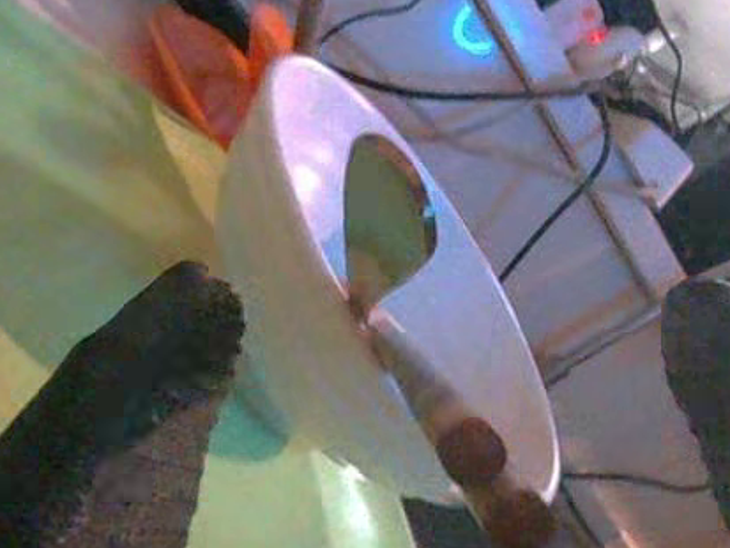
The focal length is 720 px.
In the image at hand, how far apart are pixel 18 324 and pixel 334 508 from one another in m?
0.128

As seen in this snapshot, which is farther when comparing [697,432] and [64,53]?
[64,53]

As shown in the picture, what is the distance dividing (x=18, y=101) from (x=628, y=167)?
1.740 feet

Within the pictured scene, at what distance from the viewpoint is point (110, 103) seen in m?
0.256

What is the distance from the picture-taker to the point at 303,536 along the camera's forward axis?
0.217m

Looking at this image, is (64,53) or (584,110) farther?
(584,110)

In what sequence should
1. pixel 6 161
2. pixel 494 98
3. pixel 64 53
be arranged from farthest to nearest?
1. pixel 494 98
2. pixel 64 53
3. pixel 6 161

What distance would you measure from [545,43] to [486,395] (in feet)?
1.318

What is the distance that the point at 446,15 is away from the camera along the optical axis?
57.3 centimetres

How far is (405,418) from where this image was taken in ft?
0.557

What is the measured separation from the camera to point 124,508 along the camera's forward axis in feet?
0.235

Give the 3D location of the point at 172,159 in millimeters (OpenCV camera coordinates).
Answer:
(-75, -44, 281)

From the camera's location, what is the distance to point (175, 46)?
0.360 m

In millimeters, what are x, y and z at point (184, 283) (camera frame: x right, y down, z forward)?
(-23, 1, 95)

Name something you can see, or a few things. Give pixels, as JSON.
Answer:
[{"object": "bowl", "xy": [396, 301]}]

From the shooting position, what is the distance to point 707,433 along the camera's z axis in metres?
0.089

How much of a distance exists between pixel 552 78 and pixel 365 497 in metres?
0.444

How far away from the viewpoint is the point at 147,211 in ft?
0.798
